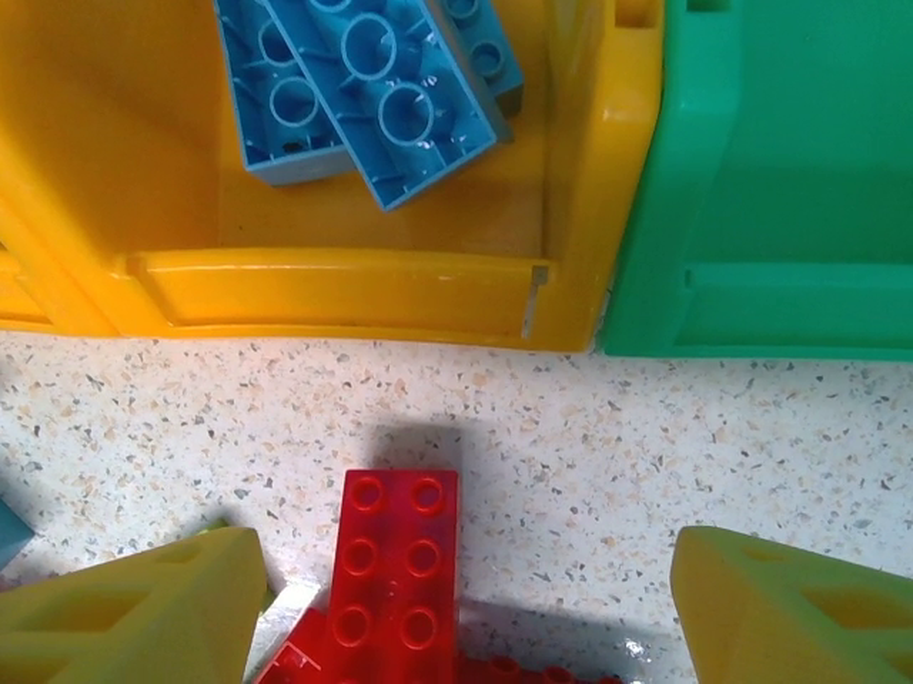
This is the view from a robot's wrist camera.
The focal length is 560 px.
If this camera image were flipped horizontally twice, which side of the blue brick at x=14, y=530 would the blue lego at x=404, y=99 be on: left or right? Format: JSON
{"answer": "right"}
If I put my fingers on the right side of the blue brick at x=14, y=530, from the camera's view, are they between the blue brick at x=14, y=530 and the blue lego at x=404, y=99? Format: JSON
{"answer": "yes"}
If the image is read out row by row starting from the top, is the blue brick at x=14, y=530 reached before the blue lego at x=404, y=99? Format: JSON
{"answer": "no"}
